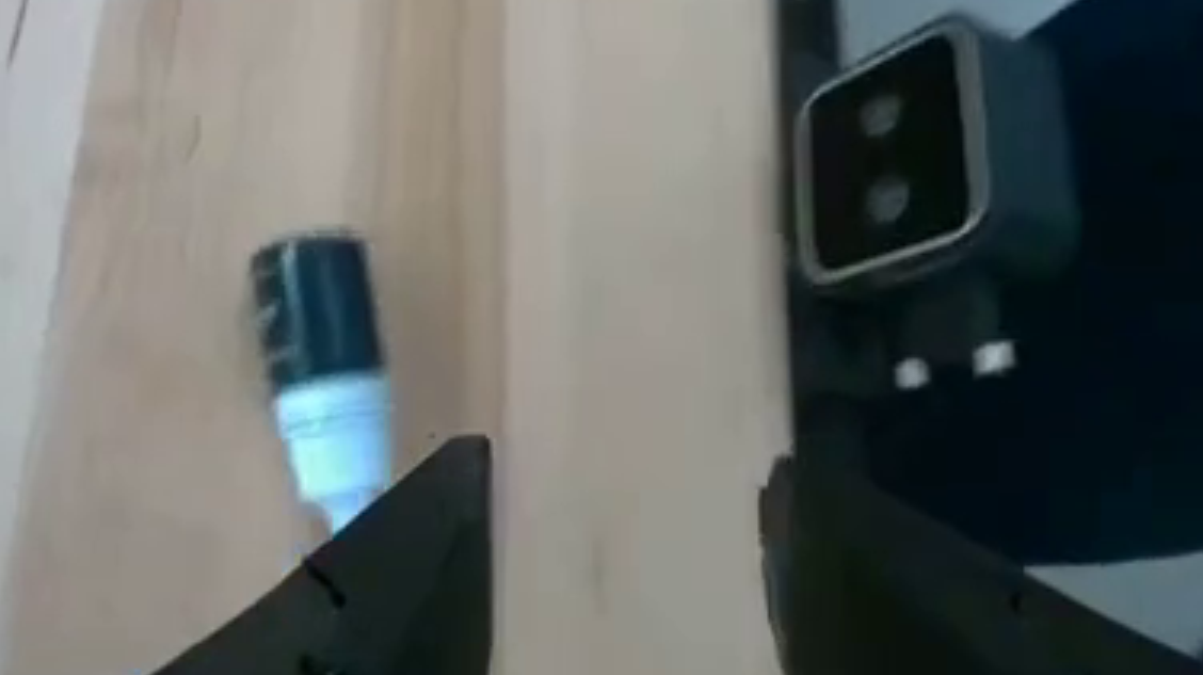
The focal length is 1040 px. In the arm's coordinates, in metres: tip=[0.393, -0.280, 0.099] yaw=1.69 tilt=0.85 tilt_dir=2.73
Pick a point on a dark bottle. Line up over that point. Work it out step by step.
Dark bottle: pixel (315, 350)
Where the gripper would land: (383, 564)
Offset right in the image: about -0.019 m
Offset up in the image: about 0.029 m
Image right, in the arm's axes = (cos(yaw), sin(yaw)) = (cos(1.69), sin(1.69)) = (-0.119, 0.993)
Image up, in the arm's axes = (-sin(yaw), cos(yaw)) = (-0.993, -0.119)
Move = offset right * image right + offset up * image up = -0.019 * (-0.119, 0.993) + 0.029 * (-0.993, -0.119) = (-0.027, -0.022) m
Target = tip + move = (0.393, -0.280) + (-0.027, -0.022) = (0.366, -0.302) m
Distance to move = sqrt((-0.027)^2 + (-0.022)^2) = 0.035 m
Lined up before moving (within 0.02 m)? 0.035 >= 0.02, so no
